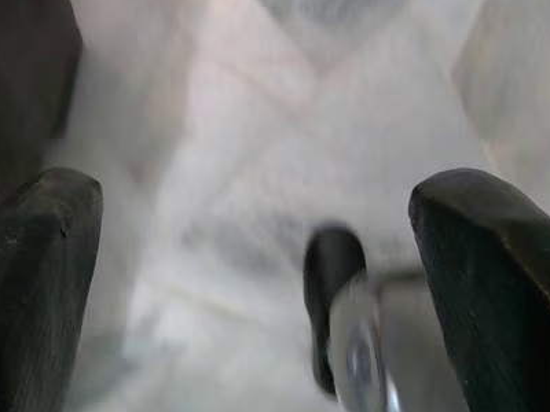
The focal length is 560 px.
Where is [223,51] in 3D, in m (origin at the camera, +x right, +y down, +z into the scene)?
(-0.061, -0.184, 0.649)

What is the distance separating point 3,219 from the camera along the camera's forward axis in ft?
0.241

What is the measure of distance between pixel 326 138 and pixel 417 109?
4.23 inches

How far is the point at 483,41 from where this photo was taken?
0.646 m

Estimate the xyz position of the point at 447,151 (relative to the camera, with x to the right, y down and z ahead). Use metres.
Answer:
(0.194, -0.062, 0.649)

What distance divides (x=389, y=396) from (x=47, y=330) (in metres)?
0.248

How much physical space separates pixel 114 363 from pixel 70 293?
62.9 centimetres

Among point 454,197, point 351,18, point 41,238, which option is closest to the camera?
point 41,238

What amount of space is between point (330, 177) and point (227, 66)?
0.178 meters

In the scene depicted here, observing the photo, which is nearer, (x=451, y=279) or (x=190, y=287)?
(x=451, y=279)

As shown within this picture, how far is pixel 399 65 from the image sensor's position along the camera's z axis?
0.646m

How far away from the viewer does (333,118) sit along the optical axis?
64.9 cm

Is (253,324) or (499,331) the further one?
(253,324)

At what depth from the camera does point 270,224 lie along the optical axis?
2.150ft

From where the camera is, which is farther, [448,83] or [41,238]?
[448,83]

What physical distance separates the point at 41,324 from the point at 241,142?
1.940 feet

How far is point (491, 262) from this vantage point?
0.077m

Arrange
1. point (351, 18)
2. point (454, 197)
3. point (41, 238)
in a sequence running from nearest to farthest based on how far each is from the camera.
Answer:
1. point (41, 238)
2. point (454, 197)
3. point (351, 18)

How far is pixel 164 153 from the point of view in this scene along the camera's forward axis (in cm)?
65.4

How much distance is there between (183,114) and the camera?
0.652 meters

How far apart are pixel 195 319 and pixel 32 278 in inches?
24.11

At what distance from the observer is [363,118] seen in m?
0.648

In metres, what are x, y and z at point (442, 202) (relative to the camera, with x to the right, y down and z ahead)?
(0.027, -0.001, 0.093)
